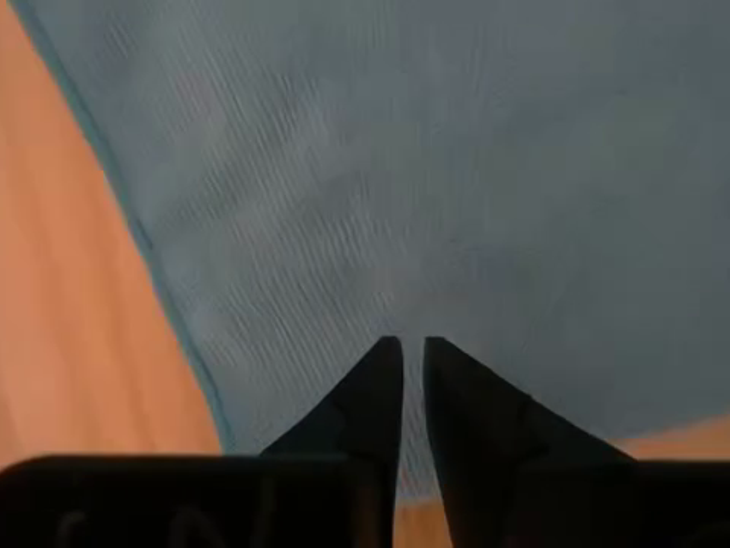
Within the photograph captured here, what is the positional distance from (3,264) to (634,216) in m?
0.183

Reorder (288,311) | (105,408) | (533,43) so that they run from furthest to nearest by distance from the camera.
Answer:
(105,408) > (288,311) > (533,43)

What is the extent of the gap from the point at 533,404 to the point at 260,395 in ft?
0.281

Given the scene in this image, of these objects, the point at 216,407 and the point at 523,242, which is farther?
the point at 216,407

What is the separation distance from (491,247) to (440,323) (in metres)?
0.023

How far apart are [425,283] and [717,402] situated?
0.234 feet

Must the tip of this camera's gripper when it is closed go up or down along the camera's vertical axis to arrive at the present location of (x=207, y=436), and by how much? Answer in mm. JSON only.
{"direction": "down", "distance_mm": 27}

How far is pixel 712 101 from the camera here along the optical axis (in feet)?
0.340

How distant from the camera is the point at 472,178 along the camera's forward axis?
117 millimetres

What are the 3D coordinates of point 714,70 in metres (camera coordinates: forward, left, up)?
(0.103, -0.075, 0.043)

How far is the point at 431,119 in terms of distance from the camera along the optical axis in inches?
4.64

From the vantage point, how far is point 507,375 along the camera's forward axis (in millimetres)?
119

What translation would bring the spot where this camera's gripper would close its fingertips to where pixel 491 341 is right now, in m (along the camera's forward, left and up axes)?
(0.010, -0.019, 0.004)

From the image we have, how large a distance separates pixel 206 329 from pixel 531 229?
0.299ft

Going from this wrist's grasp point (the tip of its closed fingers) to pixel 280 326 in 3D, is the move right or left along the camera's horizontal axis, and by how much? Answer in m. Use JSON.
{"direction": "left", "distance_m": 0.035}

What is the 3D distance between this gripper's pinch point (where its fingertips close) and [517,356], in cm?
2.6

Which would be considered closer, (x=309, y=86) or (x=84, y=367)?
(x=309, y=86)

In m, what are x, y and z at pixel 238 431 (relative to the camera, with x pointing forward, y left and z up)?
(0.140, 0.036, -0.045)

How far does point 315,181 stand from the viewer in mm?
127

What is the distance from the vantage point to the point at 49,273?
6.05 inches

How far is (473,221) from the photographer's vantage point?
0.118 metres

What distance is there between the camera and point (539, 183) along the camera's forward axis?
0.114 m

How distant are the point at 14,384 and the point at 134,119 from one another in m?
0.096

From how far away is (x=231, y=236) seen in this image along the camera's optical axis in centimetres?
13.4

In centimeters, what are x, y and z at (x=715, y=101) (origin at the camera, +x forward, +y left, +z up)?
(10.3, -7.5, 3.7)

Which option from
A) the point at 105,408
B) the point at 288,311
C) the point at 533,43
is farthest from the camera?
the point at 105,408
